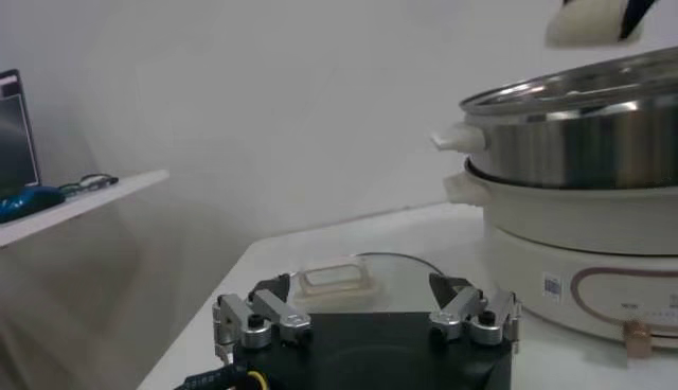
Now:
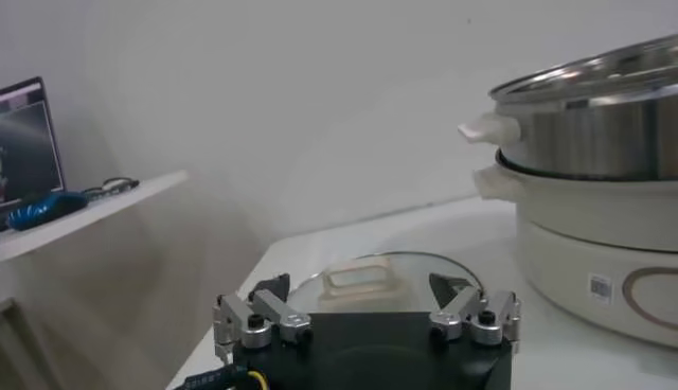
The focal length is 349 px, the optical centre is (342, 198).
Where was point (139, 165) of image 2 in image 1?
[117, 163]
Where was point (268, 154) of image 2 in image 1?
[250, 154]
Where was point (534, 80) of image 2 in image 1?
[501, 93]
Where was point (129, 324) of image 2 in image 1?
[104, 323]
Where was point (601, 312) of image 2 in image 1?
[554, 309]
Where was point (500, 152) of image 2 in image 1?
[469, 159]
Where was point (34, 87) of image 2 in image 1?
[10, 79]
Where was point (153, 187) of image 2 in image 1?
[132, 184]
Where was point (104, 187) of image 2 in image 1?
[81, 183]
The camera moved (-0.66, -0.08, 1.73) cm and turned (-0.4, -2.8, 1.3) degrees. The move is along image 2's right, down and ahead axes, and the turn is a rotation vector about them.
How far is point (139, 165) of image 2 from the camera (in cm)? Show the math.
Match in image 1: (117, 163)
Lens distortion: small
Corrected for the turn = (117, 163) rotated by (0.4, 2.8, -1.3) degrees = (140, 166)
Disparity in x = 140 - 139 = 1 px, too small to triangulate
Depth by eye ≈ 79.5 cm
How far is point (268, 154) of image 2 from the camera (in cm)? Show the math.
Match in image 1: (250, 154)
Lens distortion: small
Corrected for the turn = (250, 154) rotated by (0.4, 2.8, -1.3) degrees = (267, 154)
Disparity in x = 267 - 268 = -1 px, too small to triangulate
Depth by eye ≈ 74.1 cm
